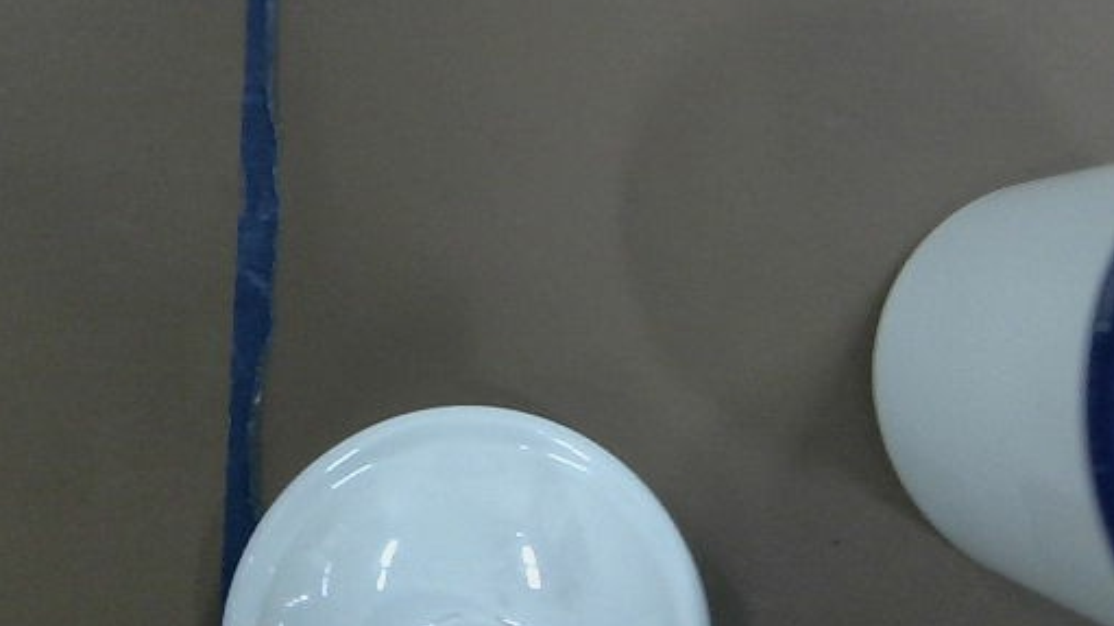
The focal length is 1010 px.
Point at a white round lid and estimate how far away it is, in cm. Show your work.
Position in the image: (465, 585)
Edge pixels: (234, 579), (698, 579)
Size in pixels = 698 - 234 = 464 px
Actual size ≈ 9.9 cm
Distance = focal length · actual size / size in pixels = 1010 · 9.9 / 464 = 21.5 cm
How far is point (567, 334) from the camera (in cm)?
24.2
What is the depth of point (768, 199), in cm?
24.7
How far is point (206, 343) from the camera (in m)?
0.238
